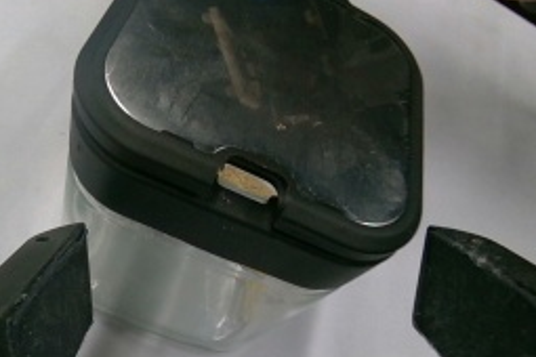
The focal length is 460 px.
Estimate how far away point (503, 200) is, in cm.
24.5
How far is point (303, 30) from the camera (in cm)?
11.5
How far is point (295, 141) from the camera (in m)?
0.096
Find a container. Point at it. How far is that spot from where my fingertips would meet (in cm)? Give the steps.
Where the fingertips would meet: at (248, 253), depth ≈ 11.2 cm
Container: at (242, 192), depth ≈ 8.7 cm
Forward = object depth − fingertip depth = 8.7 − 11.2 = -2.5 cm
Right of the fingertips ≈ -0.3 cm
Down from the fingertips ≈ -1.2 cm
Distance = √(forward² + right² + down²) = √((-2.5)² + (-0.3)² + (-1.2)²) = 2.8 cm
